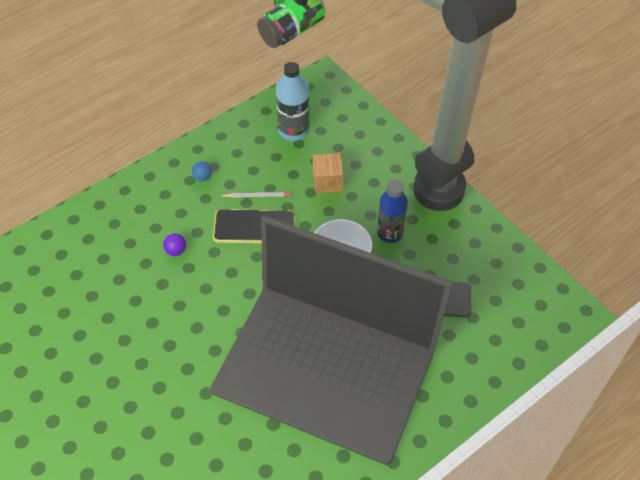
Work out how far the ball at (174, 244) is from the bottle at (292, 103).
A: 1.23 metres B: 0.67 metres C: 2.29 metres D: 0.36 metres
D

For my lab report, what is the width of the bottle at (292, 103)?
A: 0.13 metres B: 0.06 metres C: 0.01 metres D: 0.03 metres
B

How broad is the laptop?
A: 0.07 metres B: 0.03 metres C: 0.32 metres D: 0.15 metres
C

